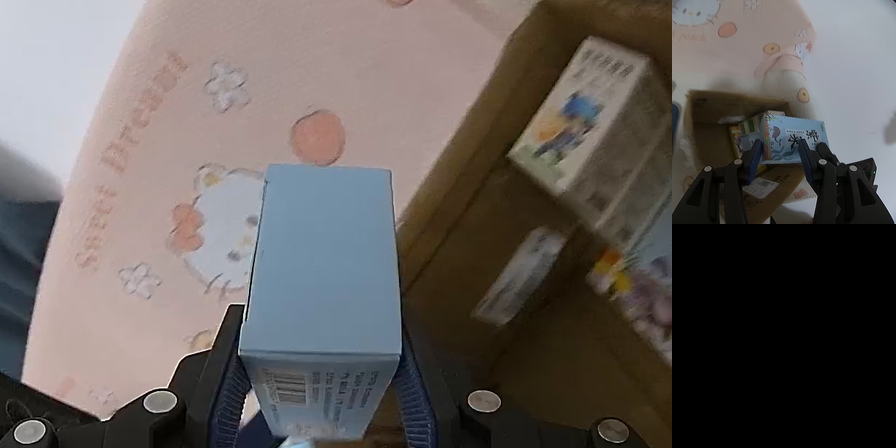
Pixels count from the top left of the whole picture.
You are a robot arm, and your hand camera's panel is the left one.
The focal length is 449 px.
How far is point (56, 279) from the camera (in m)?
0.60
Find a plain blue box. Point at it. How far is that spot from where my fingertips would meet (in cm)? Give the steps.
Where the fingertips would meet: at (318, 319), depth ≈ 12.9 cm
Plain blue box: at (324, 268), depth ≈ 11.4 cm
Ahead = object depth - fingertip depth = 11.4 - 12.9 = -1.5 cm
Right of the fingertips ≈ 0.1 cm
Down from the fingertips ≈ -1.8 cm
Total distance = √(ahead² + right² + down²) = √((-1.5)² + 0.1² + (-1.8)²) = 2.3 cm
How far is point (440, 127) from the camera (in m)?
0.59
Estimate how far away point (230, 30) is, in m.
0.54
